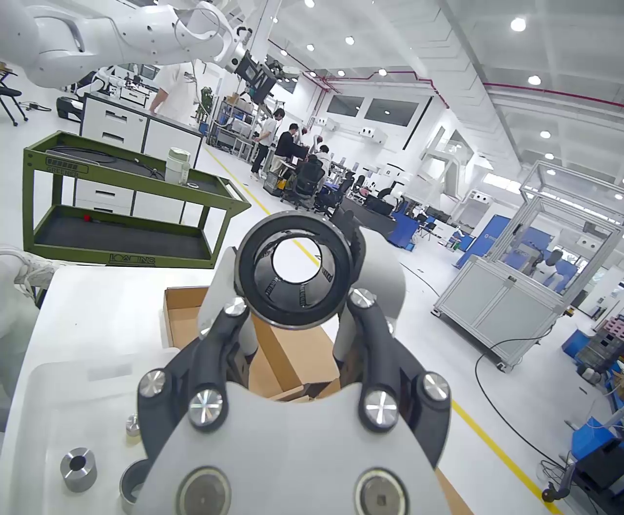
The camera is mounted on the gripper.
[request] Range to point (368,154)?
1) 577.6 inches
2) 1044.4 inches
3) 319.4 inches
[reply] 3) 319.4 inches
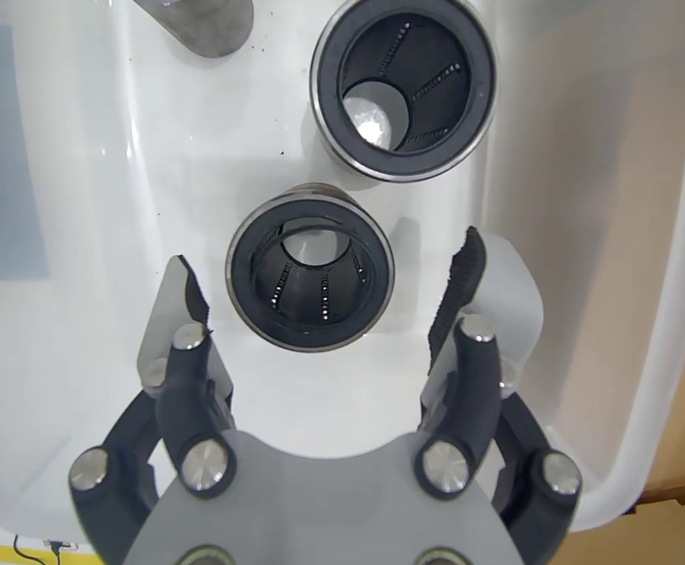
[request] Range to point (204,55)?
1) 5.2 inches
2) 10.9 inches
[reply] 1) 5.2 inches
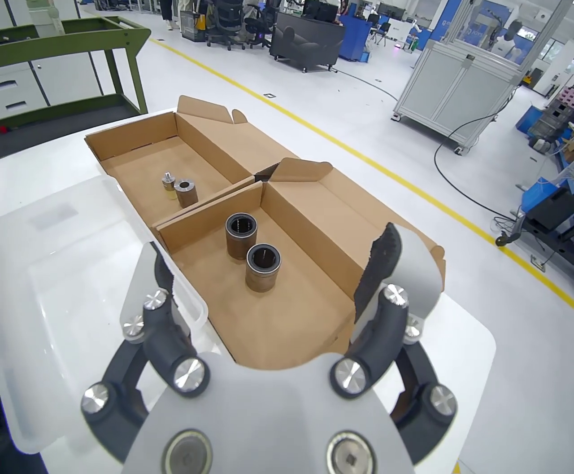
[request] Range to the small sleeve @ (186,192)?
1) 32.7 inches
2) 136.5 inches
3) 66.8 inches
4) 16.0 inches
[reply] 4) 16.0 inches
